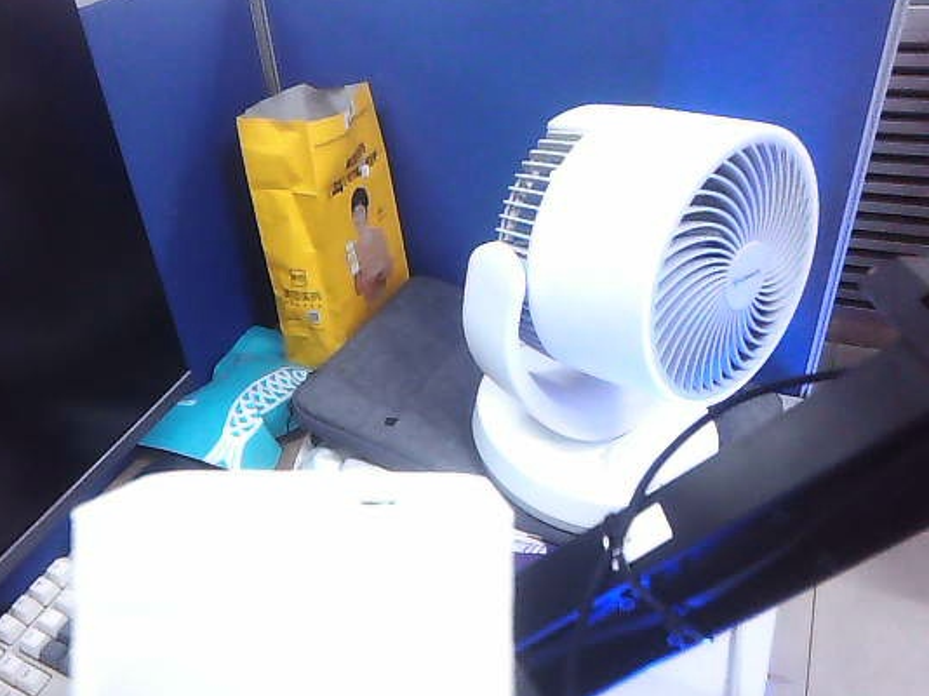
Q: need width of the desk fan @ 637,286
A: 8.3 in
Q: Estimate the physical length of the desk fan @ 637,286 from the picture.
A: 12.8 in
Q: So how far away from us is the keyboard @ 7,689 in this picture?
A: 23.2 in
